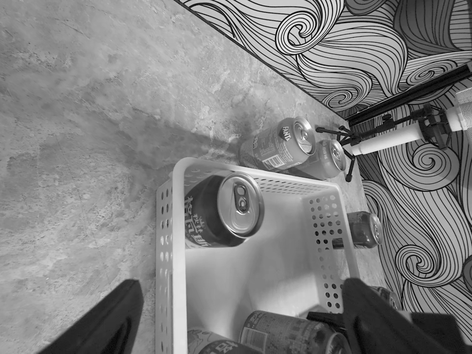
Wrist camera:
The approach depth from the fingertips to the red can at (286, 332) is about 6.3 cm.
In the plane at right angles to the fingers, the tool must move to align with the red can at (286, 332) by 4.8 cm to the right and 15.6 cm down.
